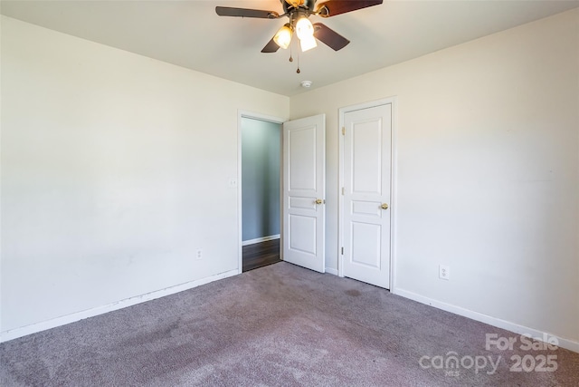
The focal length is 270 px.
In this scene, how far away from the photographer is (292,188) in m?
3.89

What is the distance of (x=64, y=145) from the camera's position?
2.29m

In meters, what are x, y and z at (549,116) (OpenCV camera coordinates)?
(1.98, -0.58, 2.02)

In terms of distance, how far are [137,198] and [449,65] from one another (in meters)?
3.28

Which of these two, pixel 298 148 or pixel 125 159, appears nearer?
pixel 125 159

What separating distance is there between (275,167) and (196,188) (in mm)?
2666

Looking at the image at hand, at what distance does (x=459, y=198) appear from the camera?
2463mm

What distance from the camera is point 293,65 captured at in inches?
113

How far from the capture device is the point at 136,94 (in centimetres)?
266

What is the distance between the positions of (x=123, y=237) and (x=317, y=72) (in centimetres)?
271

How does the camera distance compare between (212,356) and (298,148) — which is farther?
(298,148)

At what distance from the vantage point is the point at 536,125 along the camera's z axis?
207 centimetres

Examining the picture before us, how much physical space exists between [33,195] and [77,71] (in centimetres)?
112

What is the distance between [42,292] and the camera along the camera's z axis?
7.22 ft

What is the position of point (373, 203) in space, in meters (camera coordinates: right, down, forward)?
(0.97, 0.12, 3.08)

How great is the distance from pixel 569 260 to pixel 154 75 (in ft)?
13.0

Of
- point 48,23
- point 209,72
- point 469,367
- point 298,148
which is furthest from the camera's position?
point 298,148

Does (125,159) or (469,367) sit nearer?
(469,367)

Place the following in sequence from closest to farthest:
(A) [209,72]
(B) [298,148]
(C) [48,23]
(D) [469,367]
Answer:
(D) [469,367], (C) [48,23], (A) [209,72], (B) [298,148]

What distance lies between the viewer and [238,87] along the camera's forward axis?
11.3ft

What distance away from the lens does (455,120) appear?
247cm

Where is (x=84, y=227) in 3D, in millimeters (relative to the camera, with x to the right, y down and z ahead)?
(-1835, 300, 2381)

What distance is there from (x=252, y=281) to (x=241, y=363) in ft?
4.82
